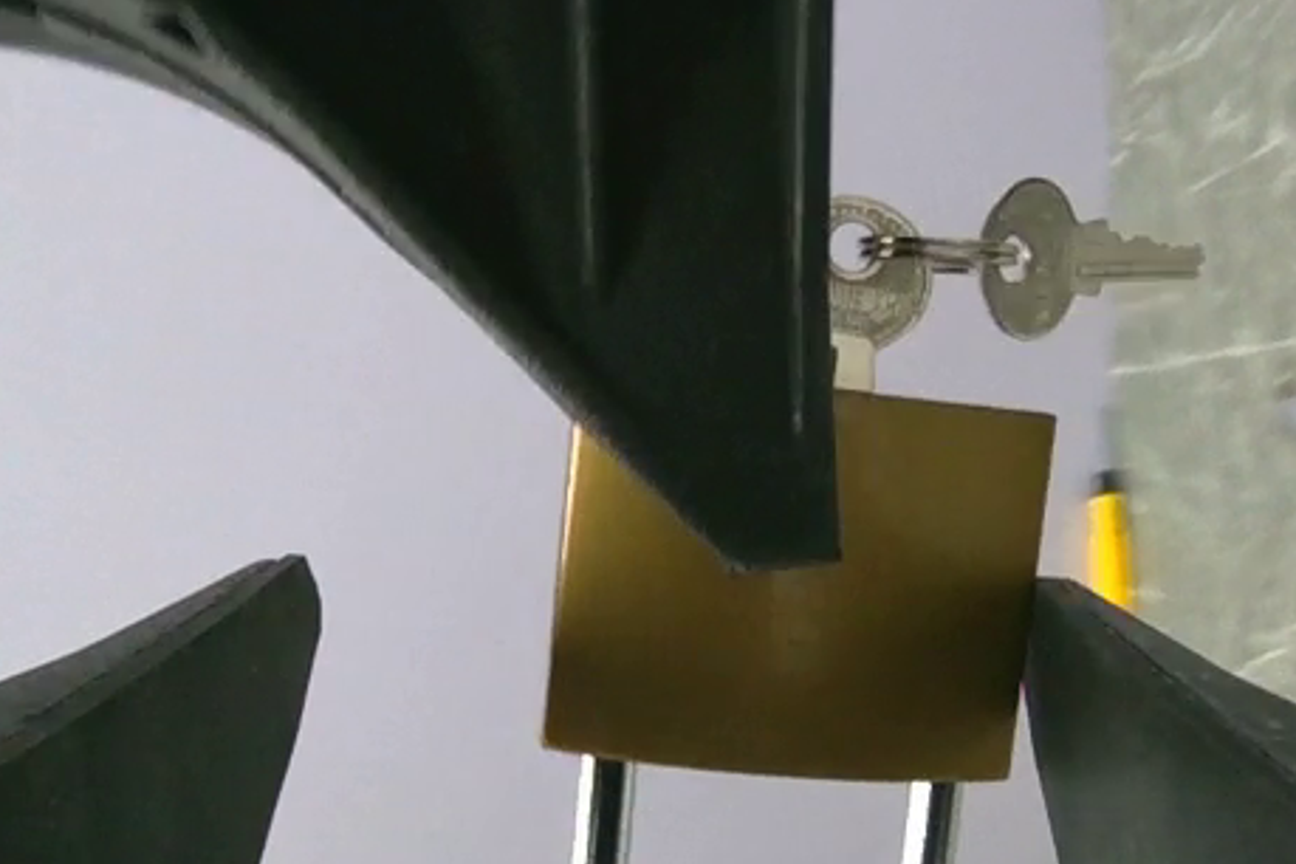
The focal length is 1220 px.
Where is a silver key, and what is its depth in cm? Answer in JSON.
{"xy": [1065, 249], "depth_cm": 14.7}
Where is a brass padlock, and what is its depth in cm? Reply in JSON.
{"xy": [831, 673], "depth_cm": 14.1}
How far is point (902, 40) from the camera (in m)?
0.89
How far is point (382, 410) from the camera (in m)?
0.73
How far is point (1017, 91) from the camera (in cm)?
90.2
